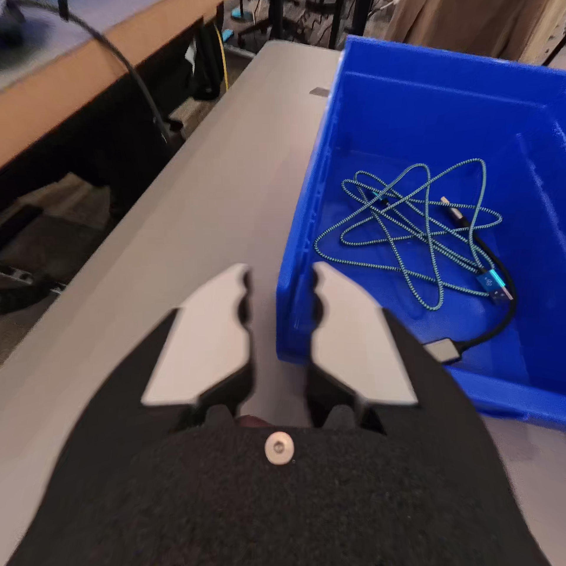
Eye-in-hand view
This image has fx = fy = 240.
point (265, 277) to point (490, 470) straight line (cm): 18
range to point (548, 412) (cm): 13
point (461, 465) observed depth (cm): 5
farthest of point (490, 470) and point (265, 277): point (265, 277)
